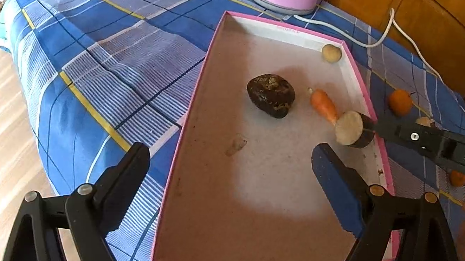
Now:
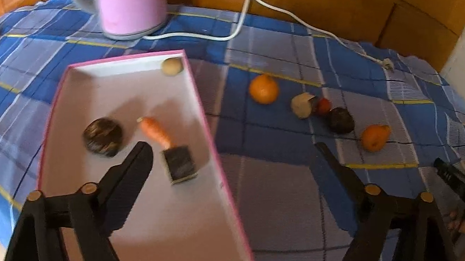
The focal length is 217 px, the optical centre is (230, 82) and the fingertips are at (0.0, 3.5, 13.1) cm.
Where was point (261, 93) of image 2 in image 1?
[401, 104]
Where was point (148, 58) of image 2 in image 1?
[311, 36]
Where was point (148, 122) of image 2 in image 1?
[321, 97]
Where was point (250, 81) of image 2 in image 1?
[387, 91]
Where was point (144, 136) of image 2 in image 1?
[313, 108]
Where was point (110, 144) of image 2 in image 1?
[284, 105]
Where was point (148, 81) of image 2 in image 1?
[307, 57]
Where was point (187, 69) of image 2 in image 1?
[351, 60]
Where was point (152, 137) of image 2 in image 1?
[324, 112]
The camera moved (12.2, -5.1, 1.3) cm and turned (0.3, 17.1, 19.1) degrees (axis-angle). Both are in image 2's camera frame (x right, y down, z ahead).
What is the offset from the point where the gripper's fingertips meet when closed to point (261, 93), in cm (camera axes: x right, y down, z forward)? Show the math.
Match in image 1: (401, 104)
Lens distortion: too large to triangulate
Depth ≈ 28.7 cm
Right of the camera = (x - centre x) · depth / focal length = (261 - 230) · 28.7 / 217 = 4.1 cm
Down from the camera = (y - centre y) · depth / focal length = (93 - 82) · 28.7 / 217 = 1.5 cm
From the fingertips = (right, down, depth) - fingertips = (4.1, 1.5, 28.7) - (0.0, 3.5, 13.1) = (4.1, -2.0, 15.6) cm
If I closed now, would that point be between the fingertips? no
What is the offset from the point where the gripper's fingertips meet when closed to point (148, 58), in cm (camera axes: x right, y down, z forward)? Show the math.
Match in image 1: (311, 36)
Lens distortion: too large to triangulate
Depth ≈ 30.2 cm
Right of the camera ≈ -12.0 cm
Down from the camera ≈ -3.6 cm
From the fingertips = (right, down, depth) - fingertips = (-12.0, -3.6, 30.2) - (0.0, 3.5, 13.1) = (-12.0, -7.1, 17.1) cm
If I closed now, would that point be between the fingertips? no
